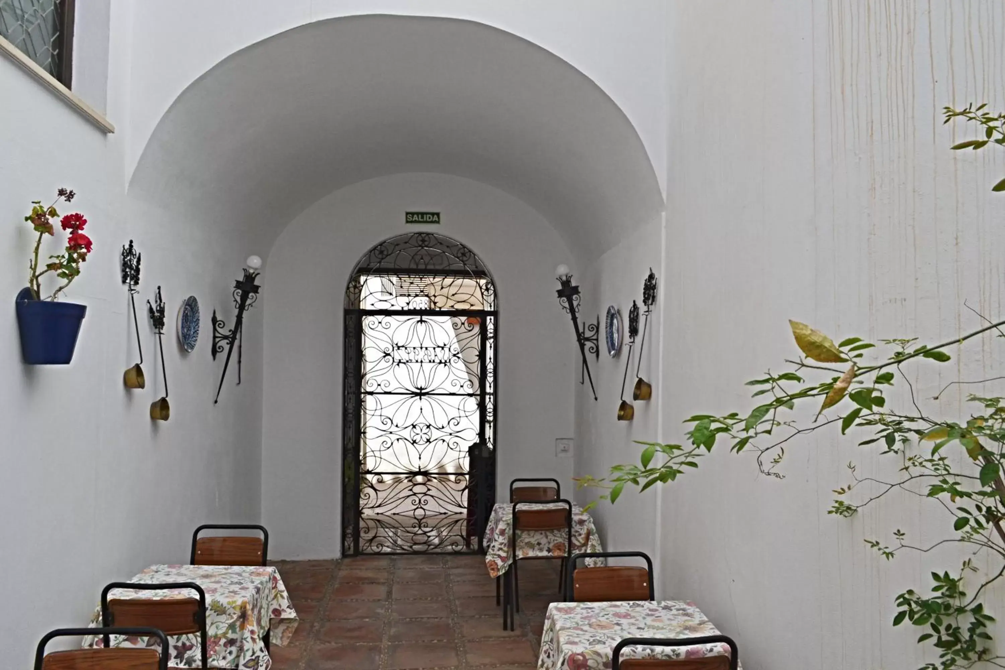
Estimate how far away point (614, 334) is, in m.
5.39
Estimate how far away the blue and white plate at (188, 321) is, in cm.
475.0
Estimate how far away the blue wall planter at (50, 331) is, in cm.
278.9
